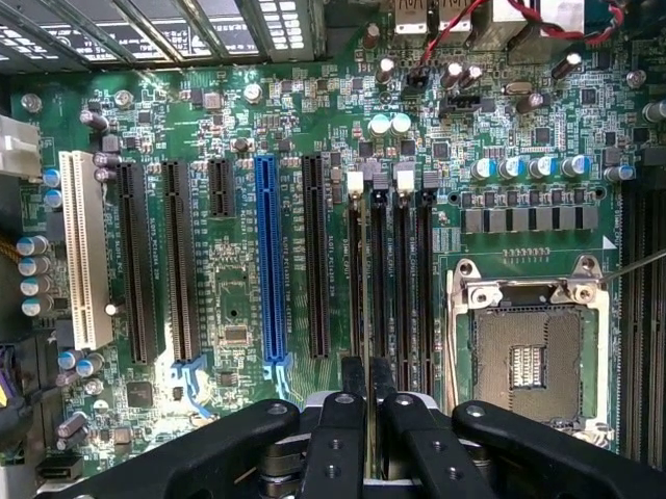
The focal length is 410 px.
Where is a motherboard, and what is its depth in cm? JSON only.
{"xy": [253, 226], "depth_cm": 18.5}
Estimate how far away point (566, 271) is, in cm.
18.6
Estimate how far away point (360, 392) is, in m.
0.122
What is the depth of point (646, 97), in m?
0.180
